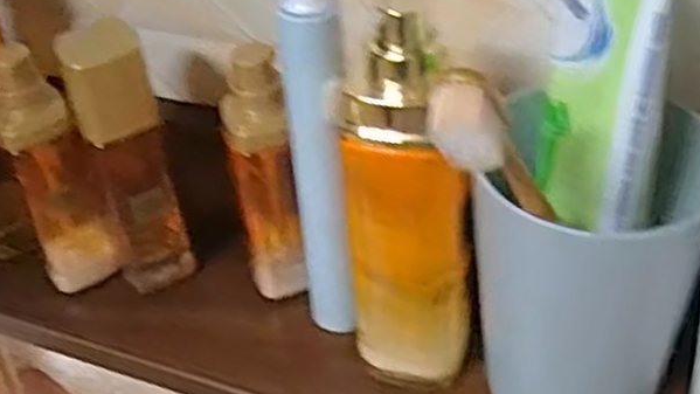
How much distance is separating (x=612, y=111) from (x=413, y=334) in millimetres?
126

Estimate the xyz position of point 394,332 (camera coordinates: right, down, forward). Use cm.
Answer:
(1.7, 5.1, 33.9)

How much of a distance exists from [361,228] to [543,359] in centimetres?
7.7

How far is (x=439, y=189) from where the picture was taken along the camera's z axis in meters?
0.290

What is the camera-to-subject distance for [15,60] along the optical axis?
13.02 inches

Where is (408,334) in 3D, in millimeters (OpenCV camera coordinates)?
(22, 51, 335)

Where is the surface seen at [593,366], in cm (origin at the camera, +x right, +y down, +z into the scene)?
(8.3, 5.7, 30.8)

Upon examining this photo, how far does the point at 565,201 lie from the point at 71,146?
7.75 inches

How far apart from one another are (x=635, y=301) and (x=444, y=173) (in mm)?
72

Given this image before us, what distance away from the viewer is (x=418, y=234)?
0.301 metres

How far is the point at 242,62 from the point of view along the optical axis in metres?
0.319

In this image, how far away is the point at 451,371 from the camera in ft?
1.116

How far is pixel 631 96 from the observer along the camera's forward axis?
0.239 meters

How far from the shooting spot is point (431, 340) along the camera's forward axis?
0.333 meters

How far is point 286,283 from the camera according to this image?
0.378 metres

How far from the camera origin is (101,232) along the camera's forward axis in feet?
1.272
